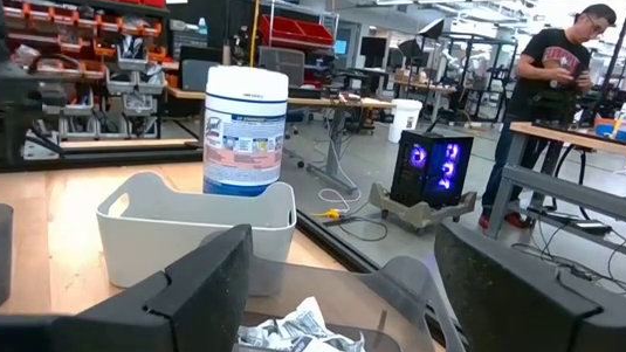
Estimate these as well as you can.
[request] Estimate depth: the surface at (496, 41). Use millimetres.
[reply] 5157 millimetres
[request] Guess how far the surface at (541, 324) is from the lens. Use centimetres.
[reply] 6.7 centimetres
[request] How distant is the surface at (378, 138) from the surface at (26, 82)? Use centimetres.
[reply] 512.3 centimetres
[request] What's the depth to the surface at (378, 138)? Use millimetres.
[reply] 5375 millimetres
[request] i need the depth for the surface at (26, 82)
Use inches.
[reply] 16.7 inches
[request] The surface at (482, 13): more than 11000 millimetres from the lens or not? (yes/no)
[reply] no
